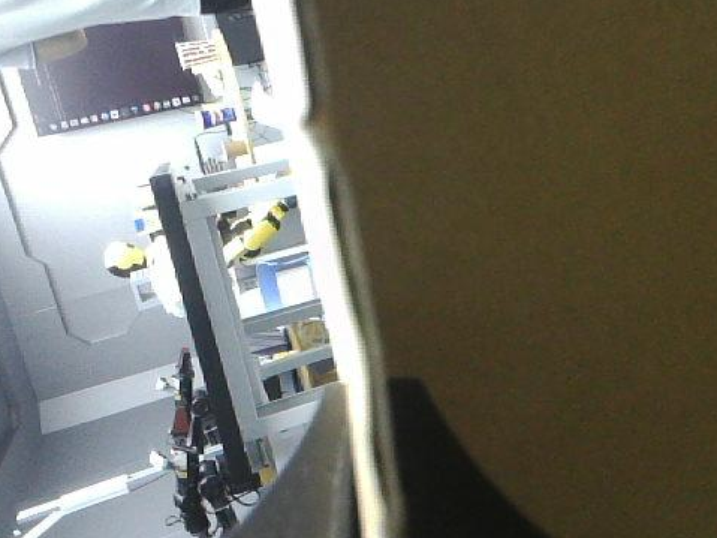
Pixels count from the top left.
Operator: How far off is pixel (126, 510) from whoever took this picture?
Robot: 407 centimetres.
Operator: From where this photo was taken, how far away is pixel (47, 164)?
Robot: 431 centimetres.
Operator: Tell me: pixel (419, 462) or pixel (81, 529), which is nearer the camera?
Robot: Pixel (419, 462).
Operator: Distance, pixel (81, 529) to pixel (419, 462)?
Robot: 438 centimetres.
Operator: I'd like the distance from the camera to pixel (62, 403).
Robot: 476 centimetres.
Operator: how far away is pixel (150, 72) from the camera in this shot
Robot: 420 centimetres.
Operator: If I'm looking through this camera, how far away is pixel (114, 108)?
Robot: 423 centimetres.
